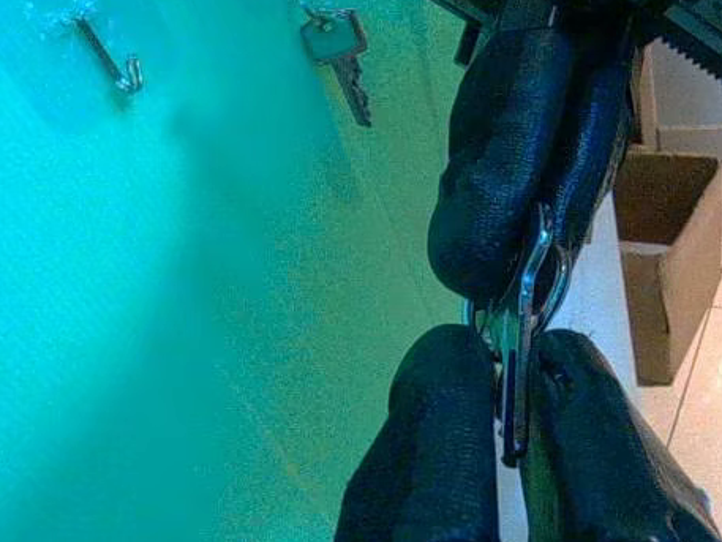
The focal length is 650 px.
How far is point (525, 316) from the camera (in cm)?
10.1
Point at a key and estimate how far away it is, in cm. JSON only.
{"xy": [335, 41], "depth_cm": 26.3}
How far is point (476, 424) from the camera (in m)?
0.074
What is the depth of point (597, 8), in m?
0.134
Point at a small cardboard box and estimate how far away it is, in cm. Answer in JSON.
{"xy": [669, 264], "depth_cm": 94.1}
